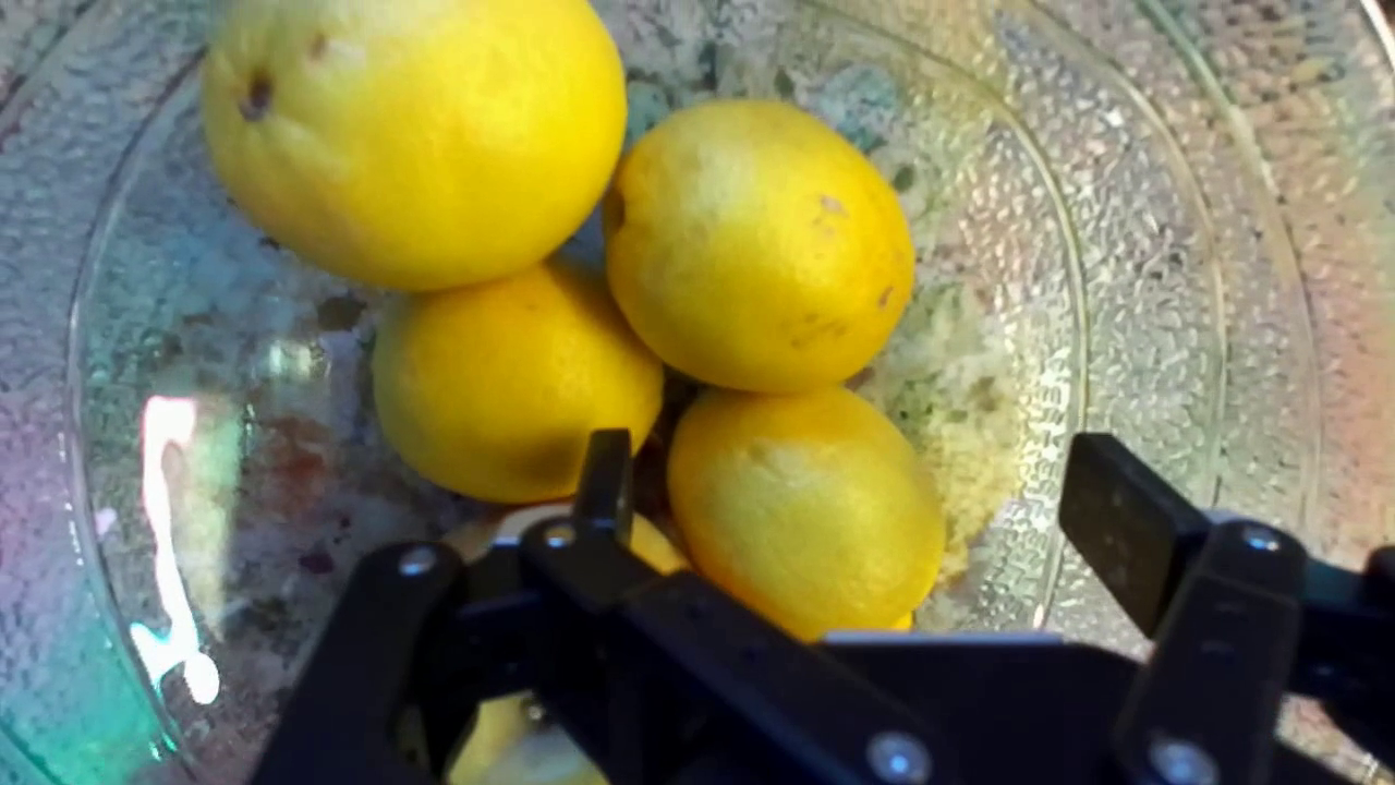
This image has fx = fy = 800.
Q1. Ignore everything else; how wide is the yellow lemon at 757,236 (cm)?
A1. 6.0

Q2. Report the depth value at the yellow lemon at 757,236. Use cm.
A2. 14.3

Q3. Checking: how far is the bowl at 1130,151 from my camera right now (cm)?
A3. 16.2

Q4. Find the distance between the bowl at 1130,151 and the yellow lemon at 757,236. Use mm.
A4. 82

